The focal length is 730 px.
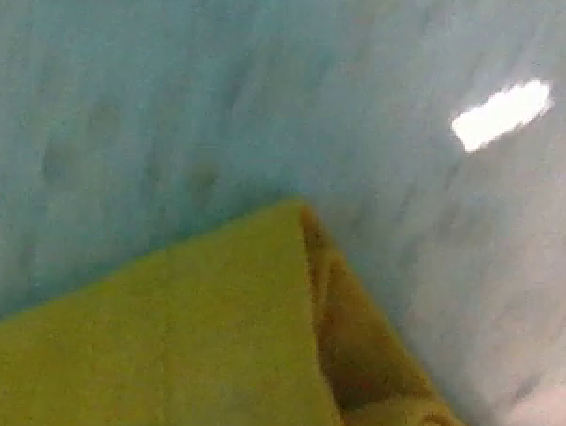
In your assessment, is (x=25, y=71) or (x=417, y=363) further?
(x=417, y=363)

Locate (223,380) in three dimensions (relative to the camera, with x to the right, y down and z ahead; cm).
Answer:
(-0.6, 1.6, 6.8)

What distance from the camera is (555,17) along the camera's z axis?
0.067 meters

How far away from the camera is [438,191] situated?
0.075 meters

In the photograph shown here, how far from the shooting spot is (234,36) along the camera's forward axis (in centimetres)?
6.4

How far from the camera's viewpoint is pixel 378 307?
0.270ft

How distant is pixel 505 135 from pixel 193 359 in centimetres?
3.7

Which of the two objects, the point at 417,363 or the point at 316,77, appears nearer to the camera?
the point at 316,77

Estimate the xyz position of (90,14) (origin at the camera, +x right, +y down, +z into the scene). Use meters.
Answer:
(-0.017, -0.017, 0.062)

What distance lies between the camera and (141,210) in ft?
0.238

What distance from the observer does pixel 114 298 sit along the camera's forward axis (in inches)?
2.89

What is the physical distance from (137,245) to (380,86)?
2.9 cm

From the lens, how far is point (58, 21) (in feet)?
0.202

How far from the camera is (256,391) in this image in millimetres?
67

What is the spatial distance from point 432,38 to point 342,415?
3.9cm

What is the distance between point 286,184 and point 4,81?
0.029 meters

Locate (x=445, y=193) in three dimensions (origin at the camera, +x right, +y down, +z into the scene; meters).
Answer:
(0.016, -0.002, 0.075)

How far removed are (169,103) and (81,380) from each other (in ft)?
0.093

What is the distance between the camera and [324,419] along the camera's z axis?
6.6 centimetres
